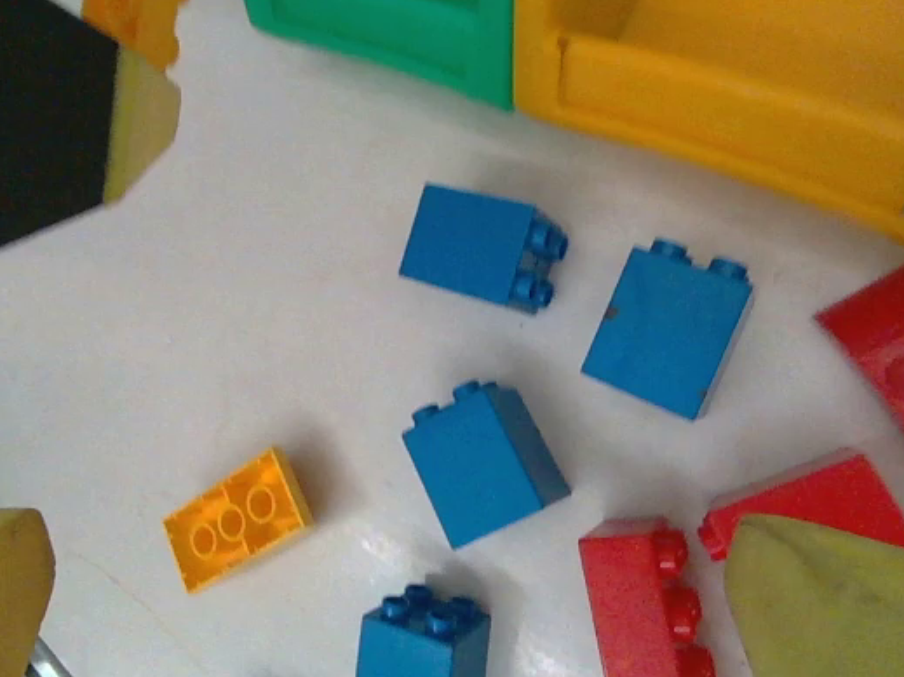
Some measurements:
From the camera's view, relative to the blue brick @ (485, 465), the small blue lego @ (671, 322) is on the right.
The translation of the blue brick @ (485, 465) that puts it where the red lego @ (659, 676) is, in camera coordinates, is 4.0 cm to the right, 4.7 cm down and 2.9 cm back.
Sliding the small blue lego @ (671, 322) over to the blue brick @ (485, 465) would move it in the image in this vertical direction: down.
